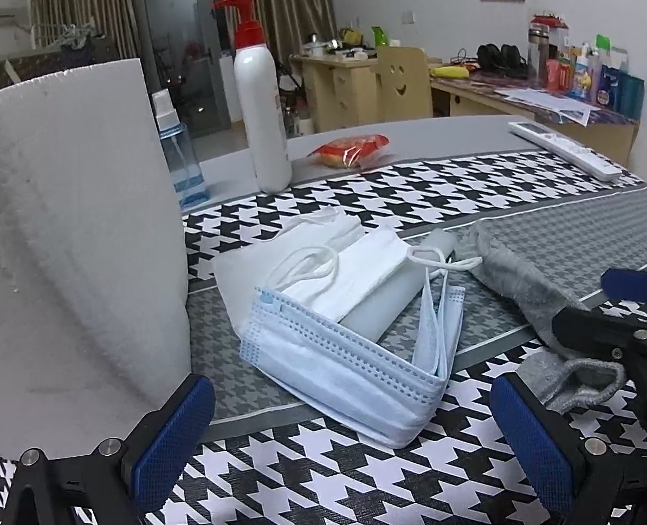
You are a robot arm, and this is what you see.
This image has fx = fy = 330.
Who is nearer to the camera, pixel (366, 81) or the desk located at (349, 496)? It looks like the desk located at (349, 496) is nearer.
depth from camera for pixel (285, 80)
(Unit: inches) Roughly 108.5 inches from the viewpoint.
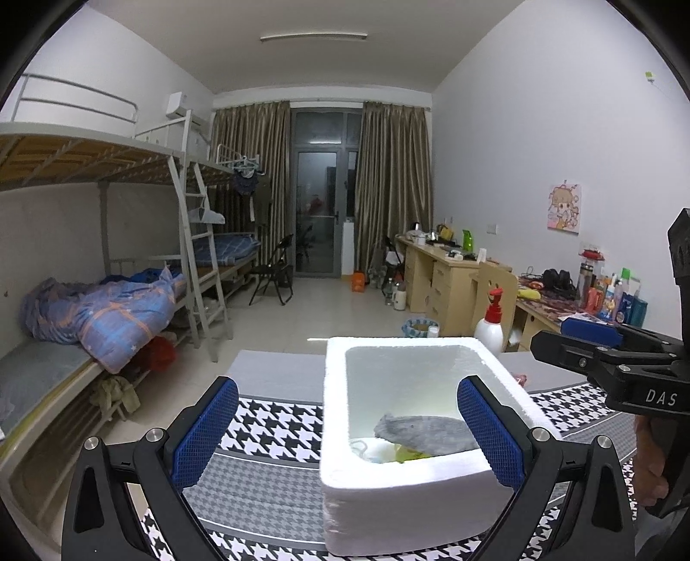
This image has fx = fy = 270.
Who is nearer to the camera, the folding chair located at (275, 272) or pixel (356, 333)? It looks like pixel (356, 333) is nearer.
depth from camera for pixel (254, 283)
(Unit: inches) Roughly 139.1 inches from the viewpoint.
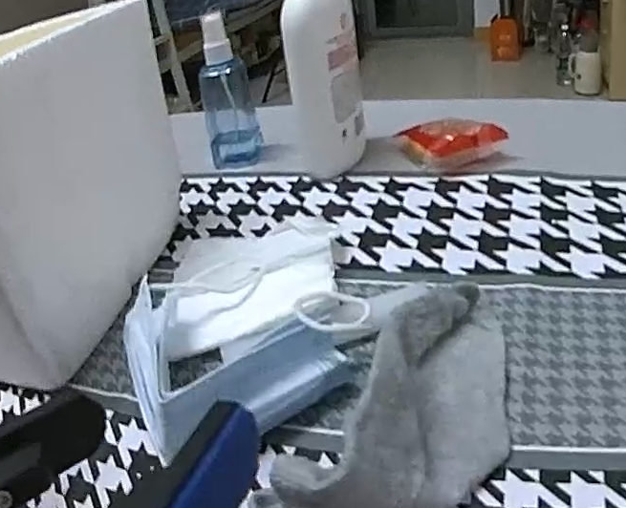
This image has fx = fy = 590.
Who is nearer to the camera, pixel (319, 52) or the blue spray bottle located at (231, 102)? It looks like pixel (319, 52) is nearer.
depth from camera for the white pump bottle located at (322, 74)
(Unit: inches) Roughly 15.6 inches from the viewpoint.
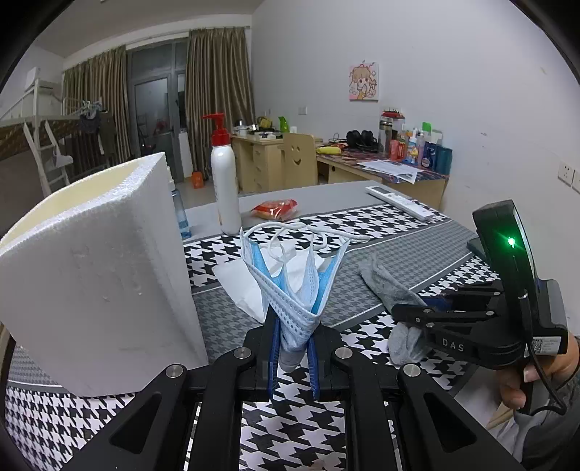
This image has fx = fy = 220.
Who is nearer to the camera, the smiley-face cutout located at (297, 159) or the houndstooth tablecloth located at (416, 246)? It looks like the houndstooth tablecloth is nearer.
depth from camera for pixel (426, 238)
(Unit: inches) Roughly 14.2 inches from the viewpoint.
